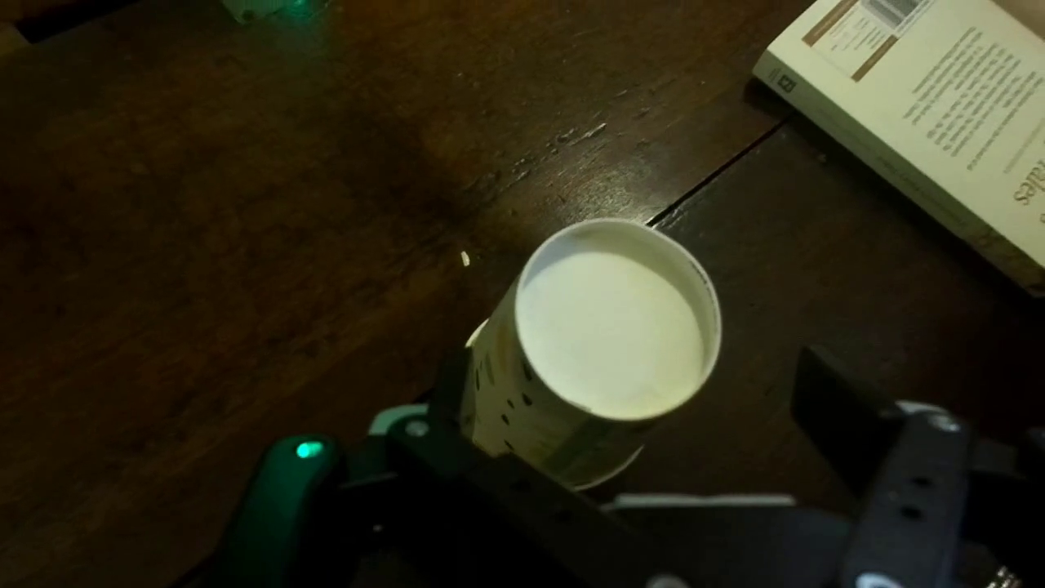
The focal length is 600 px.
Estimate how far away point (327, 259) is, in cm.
29.2
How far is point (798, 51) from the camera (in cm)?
33.3
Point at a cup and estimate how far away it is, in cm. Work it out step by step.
Location: (597, 341)
Endpoints: (507, 292), (669, 412)
Apparent size = sqrt((669 - 507)**2 + (412 - 292)**2) = 202 px
Physical size ~ 5.5 cm
Depth = focal length * physical size / apparent size = 600 * 5.5 / 202 = 16.3 cm
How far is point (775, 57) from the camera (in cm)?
33.2
